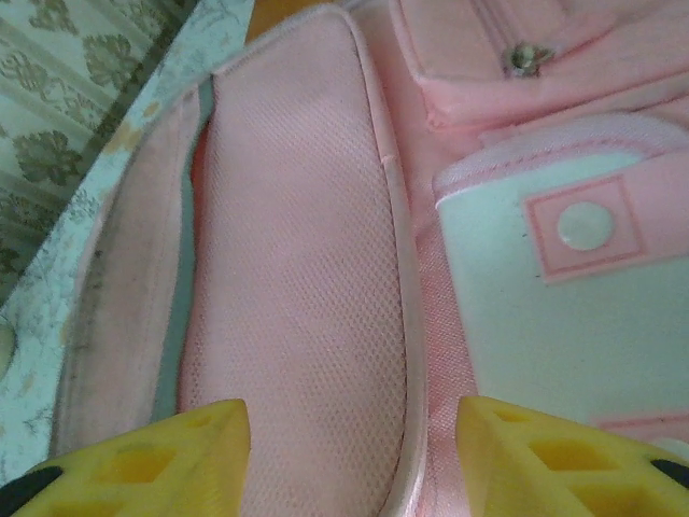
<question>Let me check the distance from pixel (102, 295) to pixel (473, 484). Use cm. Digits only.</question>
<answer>17.0</answer>
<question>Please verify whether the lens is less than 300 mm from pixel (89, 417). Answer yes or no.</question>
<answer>Yes.</answer>
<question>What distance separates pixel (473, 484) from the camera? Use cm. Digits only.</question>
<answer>8.4</answer>
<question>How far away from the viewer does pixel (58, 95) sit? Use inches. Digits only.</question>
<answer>19.1</answer>
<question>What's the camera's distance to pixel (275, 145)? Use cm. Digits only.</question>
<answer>18.1</answer>
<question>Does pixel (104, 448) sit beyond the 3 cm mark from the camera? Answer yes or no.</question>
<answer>Yes.</answer>
